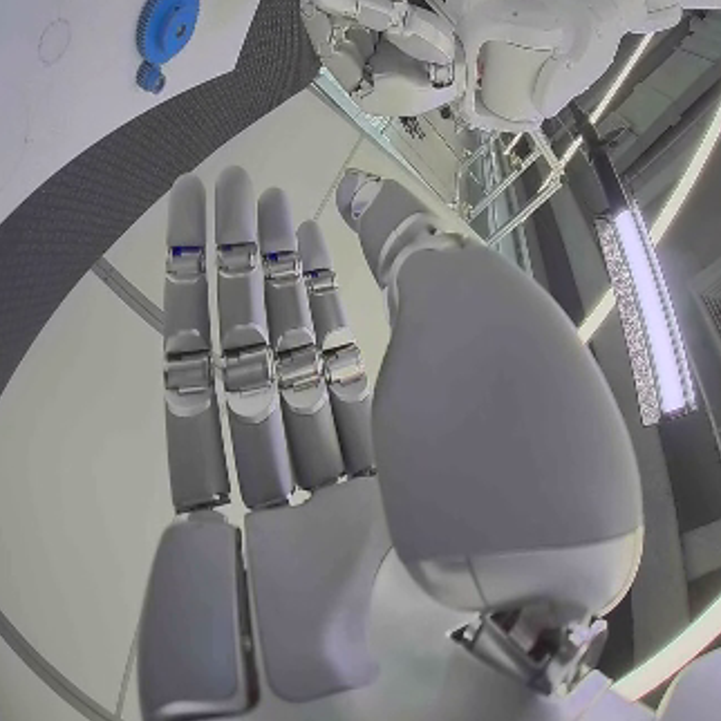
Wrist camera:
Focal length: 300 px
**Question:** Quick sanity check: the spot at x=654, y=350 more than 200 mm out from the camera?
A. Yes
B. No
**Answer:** A. Yes

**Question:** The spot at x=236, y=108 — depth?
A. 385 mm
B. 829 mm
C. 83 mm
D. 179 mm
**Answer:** A. 385 mm

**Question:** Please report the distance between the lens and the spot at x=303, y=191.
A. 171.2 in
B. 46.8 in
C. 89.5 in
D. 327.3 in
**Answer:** B. 46.8 in

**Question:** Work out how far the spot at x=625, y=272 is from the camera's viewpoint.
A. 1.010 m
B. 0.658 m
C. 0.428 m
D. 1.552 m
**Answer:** C. 0.428 m

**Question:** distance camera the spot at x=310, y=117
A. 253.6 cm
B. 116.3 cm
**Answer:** B. 116.3 cm

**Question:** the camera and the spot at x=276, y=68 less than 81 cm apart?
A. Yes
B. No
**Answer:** A. Yes

